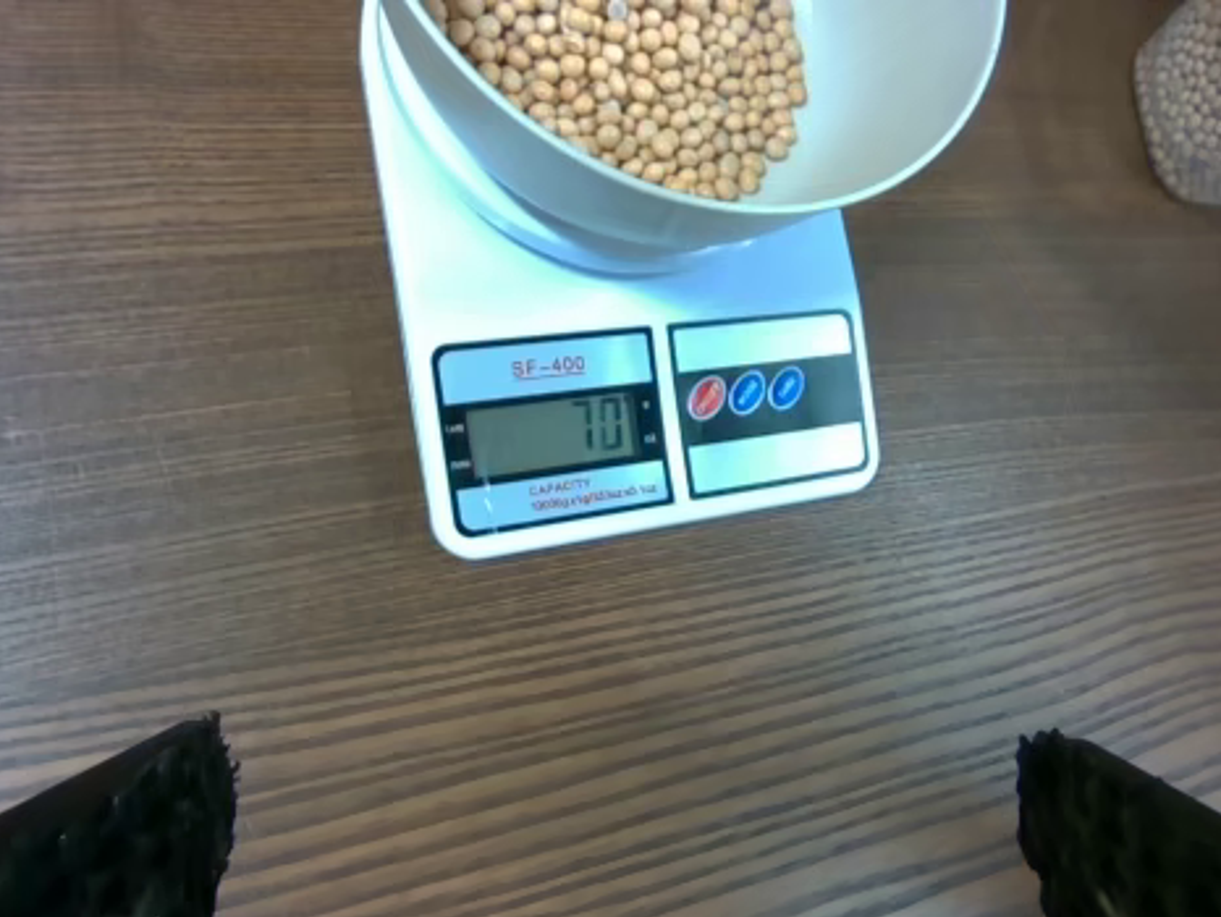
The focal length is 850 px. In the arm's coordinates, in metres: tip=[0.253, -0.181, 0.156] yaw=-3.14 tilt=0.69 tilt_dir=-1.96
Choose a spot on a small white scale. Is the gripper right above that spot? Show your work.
Small white scale: pixel (640, 383)
Spot straight below the gripper: (470, 679)
Error right in the picture: about 0.045 m
Error up in the picture: about 0.090 m
Picture right, in the arm's axes = (cos(yaw), sin(yaw)) = (cos(-3.14), sin(-3.14)) = (-1.000, -0.002)
Picture up, in the arm's axes = (-sin(yaw), cos(yaw)) = (0.002, -1.000)
Move = error right * picture right + error up * picture up = 0.045 * (-1.000, -0.002) + 0.090 * (0.002, -1.000) = (-0.045, -0.090) m
New position = tip + move = (0.253, -0.181) + (-0.045, -0.090) = (0.208, -0.271) m
Distance to move = sqrt((-0.045)^2 + (-0.090)^2) = 0.101 m
Lined up (within 0.02 m)? 0.101 >= 0.02, so no
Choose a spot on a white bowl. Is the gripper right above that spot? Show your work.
White bowl: pixel (897, 53)
Spot straight below the gripper: (470, 679)
Error right in the picture: about 0.105 m
Error up in the picture: about 0.181 m
Picture right, in the arm's axes = (cos(yaw), sin(yaw)) = (cos(-3.14), sin(-3.14)) = (-1.000, -0.002)
Picture up, in the arm's axes = (-sin(yaw), cos(yaw)) = (0.002, -1.000)
Move = error right * picture right + error up * picture up = 0.105 * (-1.000, -0.002) + 0.181 * (0.002, -1.000) = (-0.105, -0.181) m
New position = tip + move = (0.253, -0.181) + (-0.105, -0.181) = (0.148, -0.362) m
Distance to move = sqrt((-0.105)^2 + (-0.181)^2) = 0.209 m
Lined up (within 0.02 m)? 0.209 >= 0.02, so no
